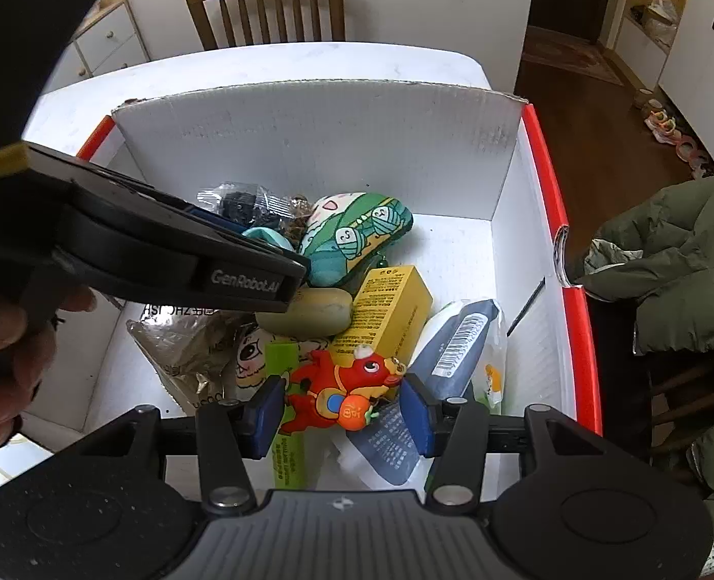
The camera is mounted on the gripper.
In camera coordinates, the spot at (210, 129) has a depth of 22.6cm.
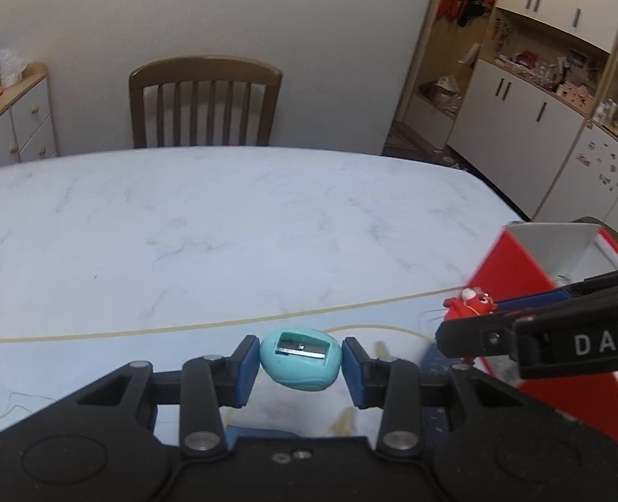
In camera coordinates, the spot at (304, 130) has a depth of 122.4cm.
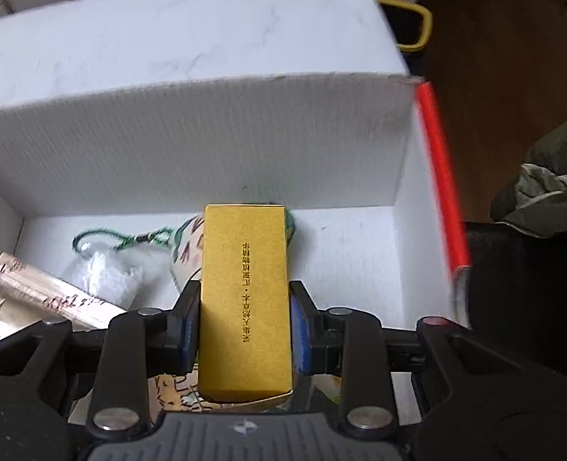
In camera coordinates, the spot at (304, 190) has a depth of 26.2cm.
